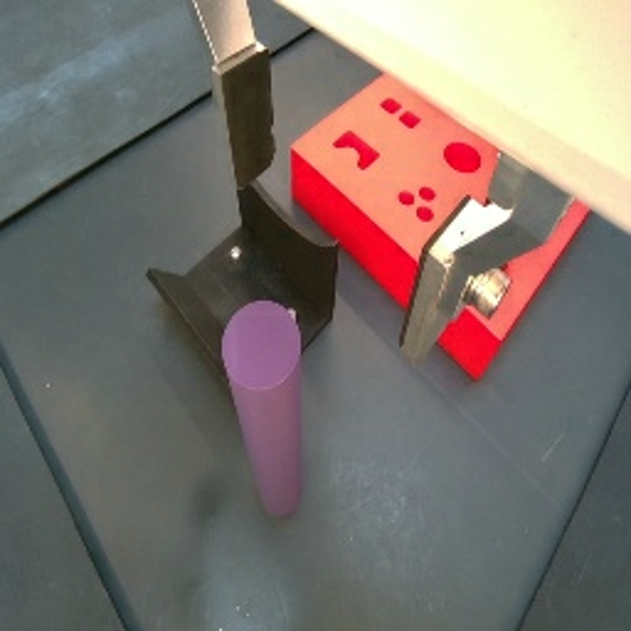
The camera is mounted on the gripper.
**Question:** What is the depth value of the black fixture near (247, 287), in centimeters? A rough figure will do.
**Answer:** approx. 35 centimeters

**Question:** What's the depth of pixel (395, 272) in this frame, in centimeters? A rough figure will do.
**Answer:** approx. 33 centimeters

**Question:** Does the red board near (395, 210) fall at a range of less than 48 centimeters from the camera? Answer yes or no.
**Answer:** yes

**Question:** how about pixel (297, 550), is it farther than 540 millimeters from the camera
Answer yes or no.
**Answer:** no

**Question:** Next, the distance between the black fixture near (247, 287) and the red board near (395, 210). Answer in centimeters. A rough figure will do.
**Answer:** approx. 14 centimeters

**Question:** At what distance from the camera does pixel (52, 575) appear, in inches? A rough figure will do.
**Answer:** approx. 9 inches

